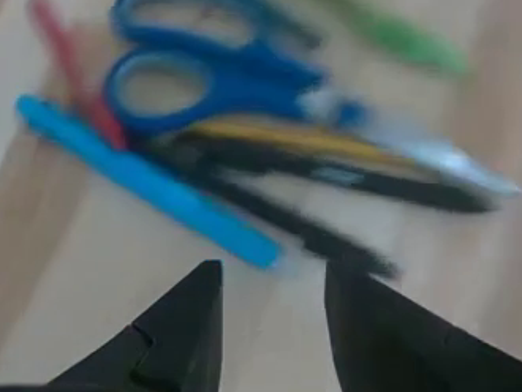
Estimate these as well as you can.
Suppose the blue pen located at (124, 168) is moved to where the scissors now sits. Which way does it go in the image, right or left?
right

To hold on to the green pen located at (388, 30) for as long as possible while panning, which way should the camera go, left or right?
right

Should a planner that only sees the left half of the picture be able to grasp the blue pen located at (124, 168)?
yes

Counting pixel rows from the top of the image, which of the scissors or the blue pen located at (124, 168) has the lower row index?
the scissors

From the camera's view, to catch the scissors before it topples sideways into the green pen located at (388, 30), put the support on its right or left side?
right

